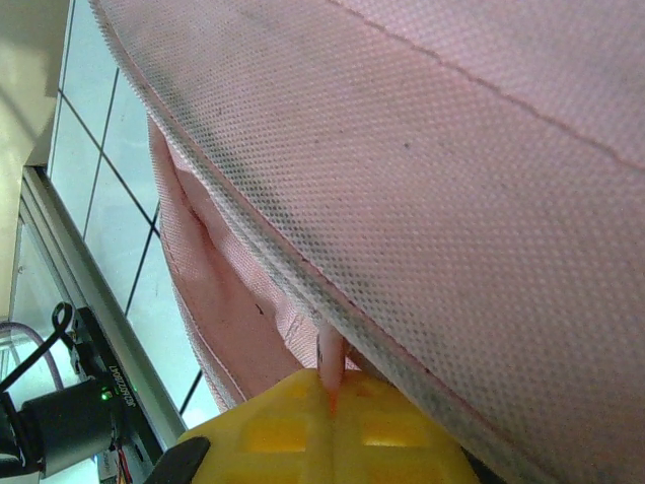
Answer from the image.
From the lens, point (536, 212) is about 7 cm away.
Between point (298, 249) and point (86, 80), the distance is 35 cm.
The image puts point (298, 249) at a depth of 8 cm.
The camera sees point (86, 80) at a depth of 34 cm.
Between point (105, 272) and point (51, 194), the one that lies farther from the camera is point (51, 194).
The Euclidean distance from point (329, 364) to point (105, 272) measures 34 cm.
